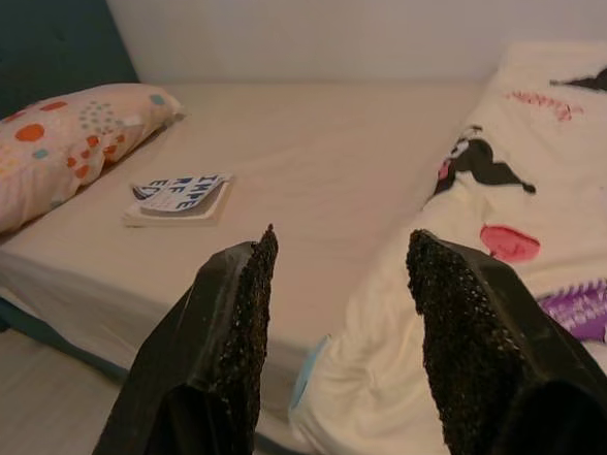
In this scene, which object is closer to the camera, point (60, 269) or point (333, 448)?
point (333, 448)

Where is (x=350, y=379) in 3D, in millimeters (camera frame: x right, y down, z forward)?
(47, 153, 431)

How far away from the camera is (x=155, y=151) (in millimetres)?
1071

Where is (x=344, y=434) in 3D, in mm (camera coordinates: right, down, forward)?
(39, 198, 409)

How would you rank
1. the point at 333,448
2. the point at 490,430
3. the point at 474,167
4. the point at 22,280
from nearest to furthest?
the point at 490,430 < the point at 333,448 < the point at 474,167 < the point at 22,280

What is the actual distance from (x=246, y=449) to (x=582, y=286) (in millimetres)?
478

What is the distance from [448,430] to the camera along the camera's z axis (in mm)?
82

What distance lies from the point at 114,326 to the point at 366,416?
0.565 meters

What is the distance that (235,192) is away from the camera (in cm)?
85.4

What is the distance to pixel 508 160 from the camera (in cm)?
66.2

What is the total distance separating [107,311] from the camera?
2.545 feet

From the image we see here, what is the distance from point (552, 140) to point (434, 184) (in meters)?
0.200

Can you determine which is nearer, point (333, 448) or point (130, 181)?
point (333, 448)

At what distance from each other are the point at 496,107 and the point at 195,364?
0.890 metres

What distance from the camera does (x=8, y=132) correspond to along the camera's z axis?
0.942 m

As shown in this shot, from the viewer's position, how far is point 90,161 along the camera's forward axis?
982 millimetres

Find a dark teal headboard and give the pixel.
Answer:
(32, 35)

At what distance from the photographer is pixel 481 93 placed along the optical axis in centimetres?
98.9
